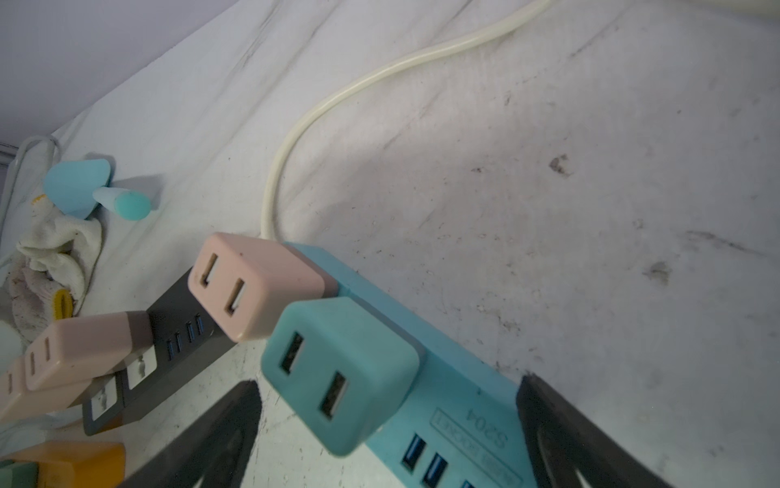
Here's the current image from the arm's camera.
Question: Where would you grab the plug @ (250, 275), its left or right side, to pull it in toward the middle of the image?
a: right b: left
Answer: a

Question: If the image were rotated by 180 degrees, would the plug @ (250, 275) lie to the left or right of the blue power strip @ (451, 441)?
a: right b: left
Answer: a

